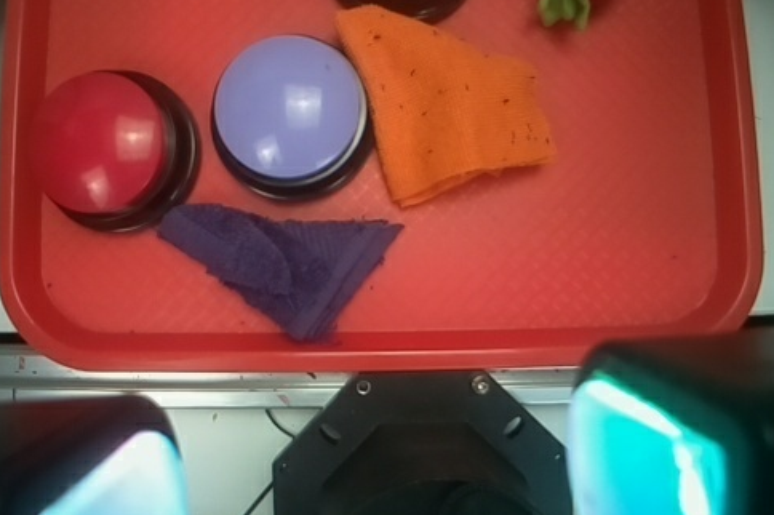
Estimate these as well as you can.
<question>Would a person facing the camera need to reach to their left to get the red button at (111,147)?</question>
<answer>no</answer>
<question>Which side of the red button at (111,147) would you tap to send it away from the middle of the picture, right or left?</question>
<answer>right</answer>
